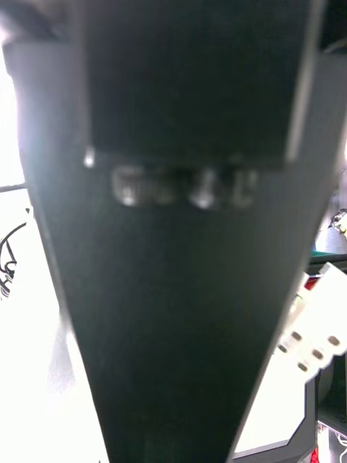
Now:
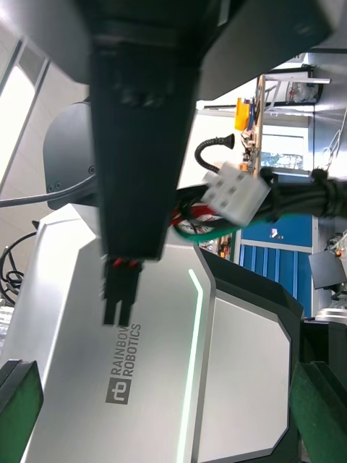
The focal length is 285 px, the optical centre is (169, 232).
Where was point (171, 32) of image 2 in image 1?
moved
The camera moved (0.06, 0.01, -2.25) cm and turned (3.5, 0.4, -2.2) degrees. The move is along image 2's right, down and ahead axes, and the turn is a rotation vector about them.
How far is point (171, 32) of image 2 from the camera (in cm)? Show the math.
Match in image 1: it moved, so can't triangulate
Depth by eye: about 5.7 cm
